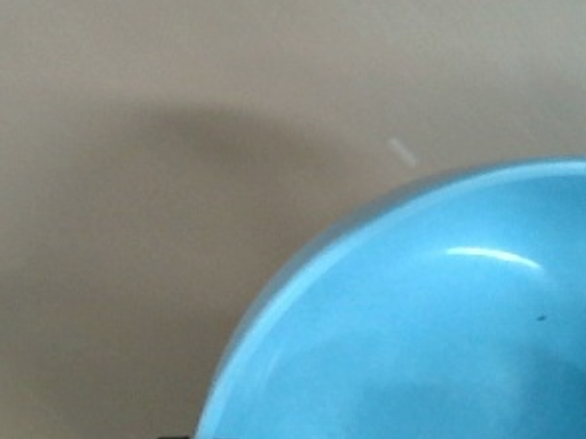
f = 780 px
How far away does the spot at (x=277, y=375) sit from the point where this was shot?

It's roughly 0.182 m from the lens.

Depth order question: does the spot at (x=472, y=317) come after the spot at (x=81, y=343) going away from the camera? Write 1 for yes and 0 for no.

0

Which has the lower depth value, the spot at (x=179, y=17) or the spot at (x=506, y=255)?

The spot at (x=506, y=255) is in front.

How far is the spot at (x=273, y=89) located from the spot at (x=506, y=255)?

0.097 m or so.

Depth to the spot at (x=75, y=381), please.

I'd estimate 0.260 m.

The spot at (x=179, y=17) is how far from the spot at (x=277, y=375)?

0.116 m

